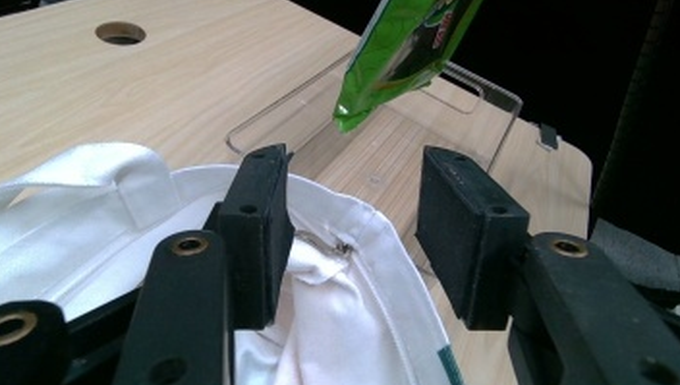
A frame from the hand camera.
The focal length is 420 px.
Which is closer to where the photo was taken from, the tray at pixel (485, 95) or the point at (480, 312)?
Answer:
point at (480, 312)
Which is closer to where the photo was taken from, the point at (433, 242) or the point at (101, 20)?
Answer:
point at (433, 242)
Which is closer to where the photo was taken from, the point at (429, 29) or the point at (70, 289)?
Answer:
point at (70, 289)
Less than 100 mm from the camera: is that where the point at (342, 204) is?
Answer:
no
How far is the point at (358, 281) from where the picture was taken in mm? Roughly is fine.
Answer:
221
Determine the distance from the tray at pixel (485, 95) to the point at (358, 281). Report lengths in mm. Roughly is fine.
Answer:
294
Determine the distance from the point at (101, 20) to the point at (342, 204). Report lengths in mm. Roughly is fine.
Answer:
391
